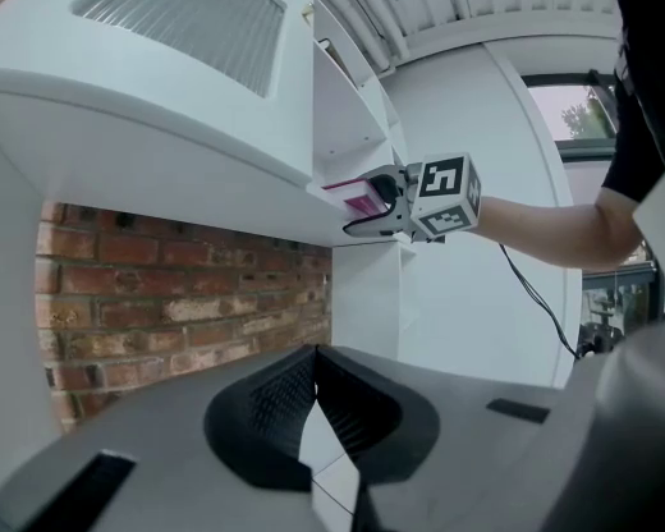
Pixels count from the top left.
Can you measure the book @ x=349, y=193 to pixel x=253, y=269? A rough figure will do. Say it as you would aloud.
Three hundred thirty-five millimetres
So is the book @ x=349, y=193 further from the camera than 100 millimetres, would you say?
Yes
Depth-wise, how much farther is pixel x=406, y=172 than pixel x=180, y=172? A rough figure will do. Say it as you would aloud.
One hundred sixteen millimetres
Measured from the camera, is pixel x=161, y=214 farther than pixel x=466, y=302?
No
